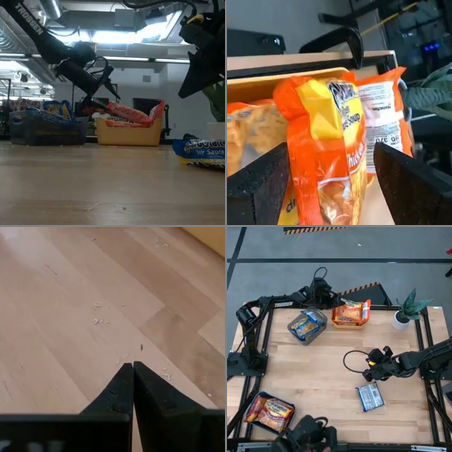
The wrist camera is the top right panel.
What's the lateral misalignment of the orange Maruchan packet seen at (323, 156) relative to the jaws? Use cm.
Left: 0.4cm.

